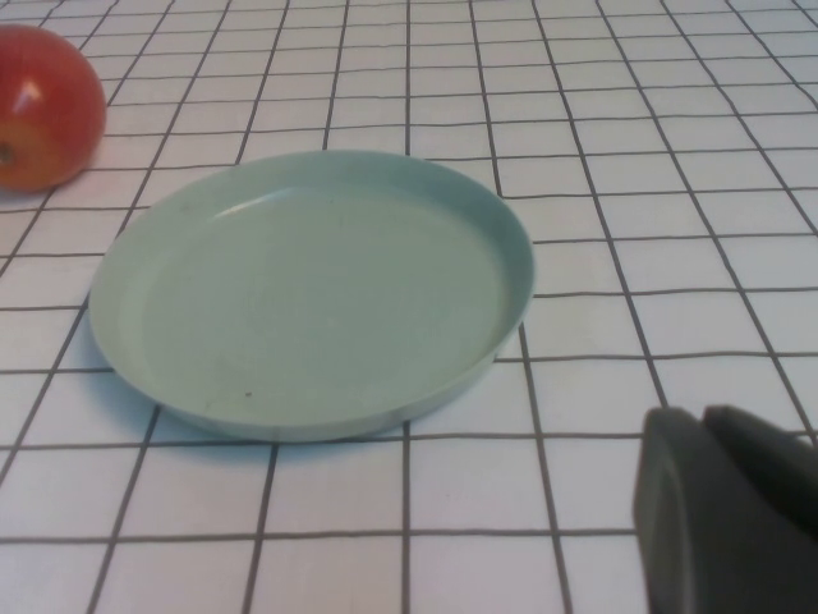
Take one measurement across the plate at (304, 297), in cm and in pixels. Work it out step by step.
Real span ≈ 18.7 cm
Edges: (91, 324), (533, 269)
Apparent span = sqrt((533 - 91)^2 + (324 - 269)^2) = 445 px
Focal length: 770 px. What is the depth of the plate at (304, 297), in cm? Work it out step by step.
Depth = focal length * real span / apparent span = 770 * 18.7 / 445 = 32.4 cm
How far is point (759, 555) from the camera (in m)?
0.08
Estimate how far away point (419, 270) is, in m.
0.36
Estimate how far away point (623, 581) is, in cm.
24.2
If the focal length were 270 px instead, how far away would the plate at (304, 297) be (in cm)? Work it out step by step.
Depth = focal length * real span / apparent span = 270 * 18.7 / 445 = 11.3 cm
